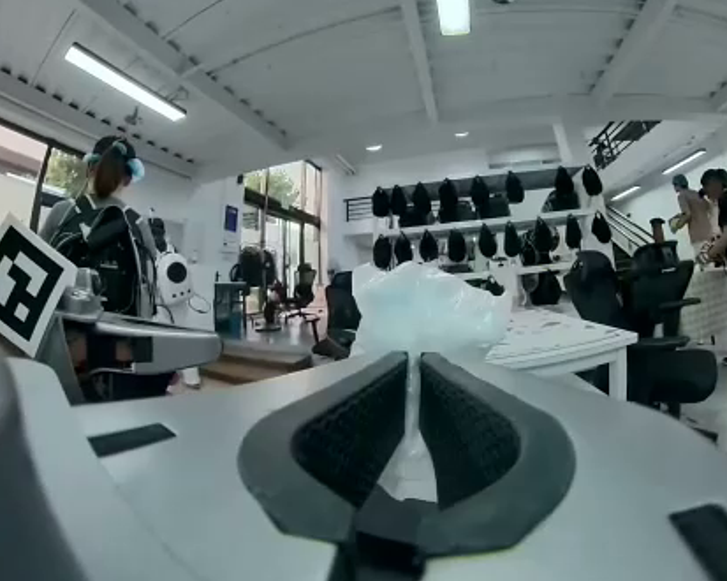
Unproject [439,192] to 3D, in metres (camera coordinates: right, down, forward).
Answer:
(0.610, -0.789, 2.021)

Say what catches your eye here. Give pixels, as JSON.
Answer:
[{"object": "bag", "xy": [416, 307]}]

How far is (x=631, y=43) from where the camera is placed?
2.908 feet

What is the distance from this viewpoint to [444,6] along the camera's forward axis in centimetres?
90.9

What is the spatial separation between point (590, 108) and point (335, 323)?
146.24 inches

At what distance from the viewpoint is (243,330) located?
4.51 metres

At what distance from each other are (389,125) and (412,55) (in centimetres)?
103.6

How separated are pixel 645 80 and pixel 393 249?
3.32 meters

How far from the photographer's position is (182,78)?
1758mm

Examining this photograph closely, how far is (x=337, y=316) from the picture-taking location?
2958 millimetres

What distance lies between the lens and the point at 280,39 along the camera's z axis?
1.53 m

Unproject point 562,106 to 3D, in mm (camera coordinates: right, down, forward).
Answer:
(2118, -1914, 1925)

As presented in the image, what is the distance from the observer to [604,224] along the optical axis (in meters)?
1.53

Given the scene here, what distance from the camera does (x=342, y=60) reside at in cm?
179.6

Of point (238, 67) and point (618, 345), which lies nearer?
point (618, 345)

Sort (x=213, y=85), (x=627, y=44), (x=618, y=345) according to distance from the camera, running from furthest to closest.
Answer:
(x=213, y=85) > (x=627, y=44) > (x=618, y=345)

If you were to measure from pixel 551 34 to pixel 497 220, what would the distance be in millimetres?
1691

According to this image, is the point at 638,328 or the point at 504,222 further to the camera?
the point at 504,222
